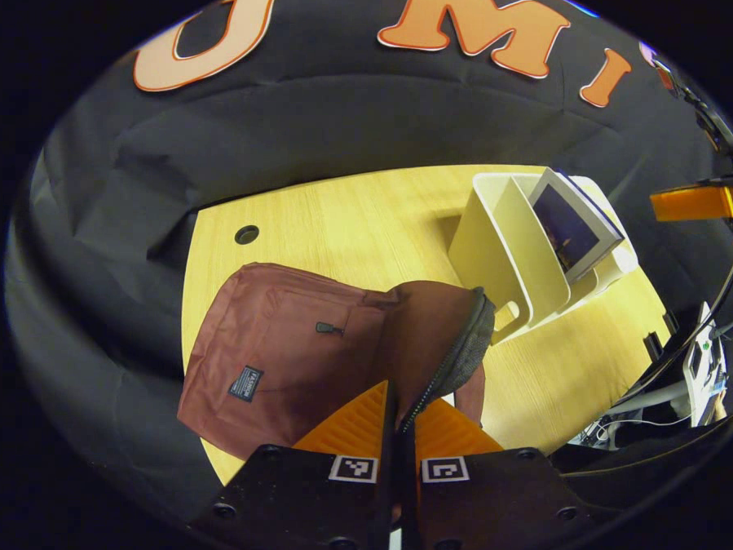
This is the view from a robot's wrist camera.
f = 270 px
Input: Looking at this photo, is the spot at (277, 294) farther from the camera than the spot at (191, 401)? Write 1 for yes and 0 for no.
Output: 1
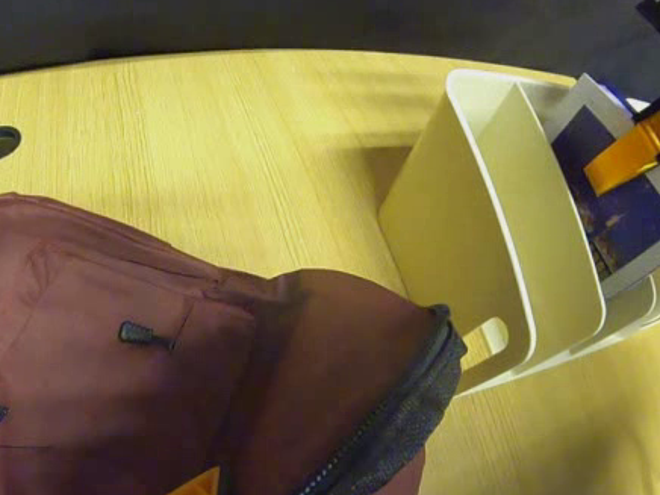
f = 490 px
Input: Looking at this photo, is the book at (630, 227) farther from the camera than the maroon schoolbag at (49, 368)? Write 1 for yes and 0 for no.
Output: 1
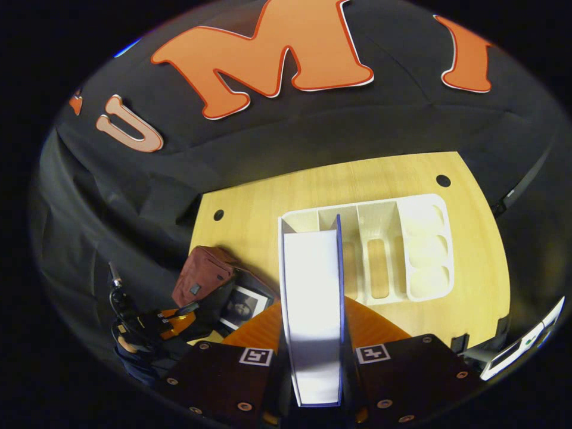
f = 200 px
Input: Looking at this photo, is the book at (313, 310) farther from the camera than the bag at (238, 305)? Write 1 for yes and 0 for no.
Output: 0
